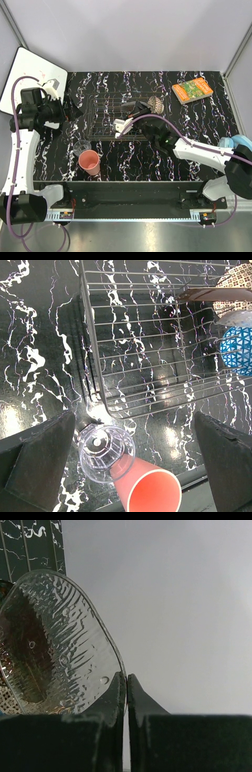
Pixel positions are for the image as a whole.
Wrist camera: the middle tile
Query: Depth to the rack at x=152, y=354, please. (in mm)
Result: Looks like 428 mm.
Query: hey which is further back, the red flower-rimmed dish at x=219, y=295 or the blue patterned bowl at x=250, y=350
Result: The blue patterned bowl, I'd say.
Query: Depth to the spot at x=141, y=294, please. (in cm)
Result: 42.1 cm from the camera.
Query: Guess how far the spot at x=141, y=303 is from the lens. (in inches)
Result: 16.5 in from the camera.
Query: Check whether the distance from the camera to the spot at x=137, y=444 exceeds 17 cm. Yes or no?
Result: Yes.
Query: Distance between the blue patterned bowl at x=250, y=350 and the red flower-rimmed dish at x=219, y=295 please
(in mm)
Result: Around 193 mm.
